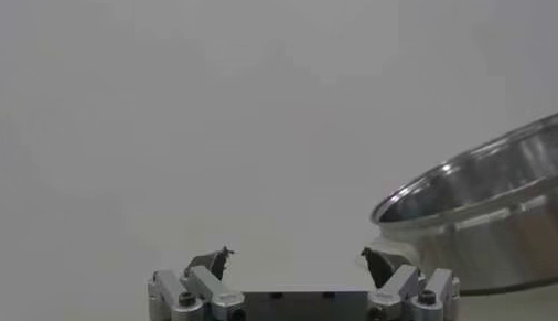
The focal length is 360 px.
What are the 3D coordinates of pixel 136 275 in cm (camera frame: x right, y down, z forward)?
(-24.9, 20.0, 62.2)

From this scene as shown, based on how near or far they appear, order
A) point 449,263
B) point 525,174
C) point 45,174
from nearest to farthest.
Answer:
point 449,263 → point 525,174 → point 45,174

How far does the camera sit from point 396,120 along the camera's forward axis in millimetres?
678

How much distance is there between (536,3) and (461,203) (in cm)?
52.9

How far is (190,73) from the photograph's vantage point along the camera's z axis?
0.643 meters

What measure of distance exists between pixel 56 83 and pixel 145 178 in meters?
0.217

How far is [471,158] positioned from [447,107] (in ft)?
0.743

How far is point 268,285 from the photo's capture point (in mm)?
641

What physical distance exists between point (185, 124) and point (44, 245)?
12.40 inches

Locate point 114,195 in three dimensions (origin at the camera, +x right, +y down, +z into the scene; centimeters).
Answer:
(-28.4, 6.1, 62.0)

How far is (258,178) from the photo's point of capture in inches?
25.49

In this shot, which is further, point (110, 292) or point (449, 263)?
point (110, 292)

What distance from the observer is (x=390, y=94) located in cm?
68.1

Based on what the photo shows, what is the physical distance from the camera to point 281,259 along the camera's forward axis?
25.51 inches

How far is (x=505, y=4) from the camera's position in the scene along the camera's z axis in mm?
728

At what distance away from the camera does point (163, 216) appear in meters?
0.630

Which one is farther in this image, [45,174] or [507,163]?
[45,174]

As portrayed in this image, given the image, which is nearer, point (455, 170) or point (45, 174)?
point (455, 170)

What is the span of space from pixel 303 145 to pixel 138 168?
11.53 inches

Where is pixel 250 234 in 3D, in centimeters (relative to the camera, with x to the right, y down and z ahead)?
(-5.0, 13.2, 64.3)

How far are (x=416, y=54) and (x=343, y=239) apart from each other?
0.375m

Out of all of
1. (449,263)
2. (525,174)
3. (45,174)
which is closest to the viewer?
(449,263)

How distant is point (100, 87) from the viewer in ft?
2.042
